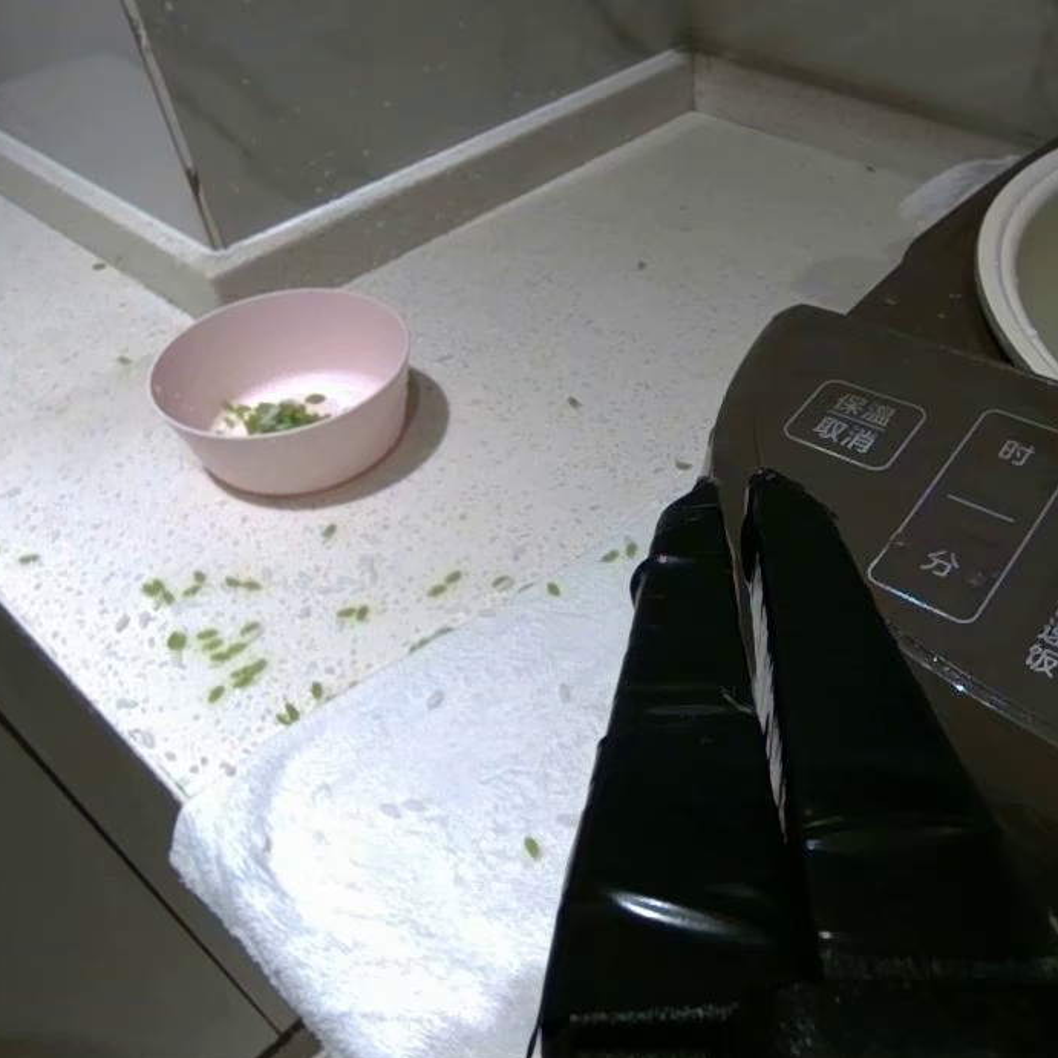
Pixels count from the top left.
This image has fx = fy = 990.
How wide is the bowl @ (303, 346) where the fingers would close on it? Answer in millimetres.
118
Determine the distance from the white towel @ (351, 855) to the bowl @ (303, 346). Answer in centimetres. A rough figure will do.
29
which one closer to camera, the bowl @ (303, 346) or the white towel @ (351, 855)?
white towel
